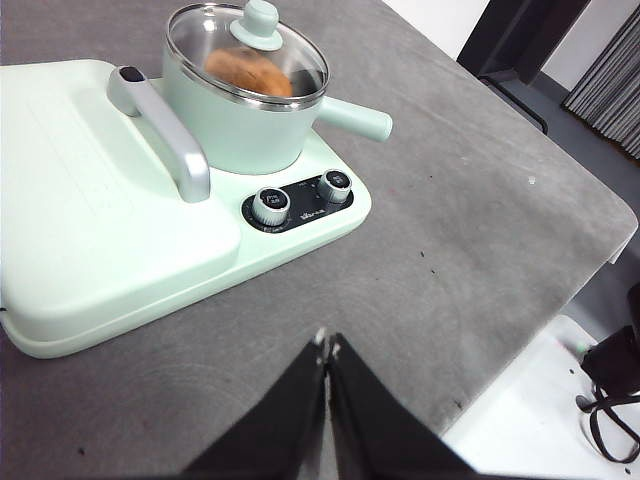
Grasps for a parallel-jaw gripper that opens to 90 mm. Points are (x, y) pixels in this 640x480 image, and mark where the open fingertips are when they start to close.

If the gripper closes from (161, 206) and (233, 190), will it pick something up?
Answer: No

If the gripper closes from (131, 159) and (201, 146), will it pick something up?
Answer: Yes

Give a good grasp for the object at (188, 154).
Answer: [[121, 148], [226, 177]]

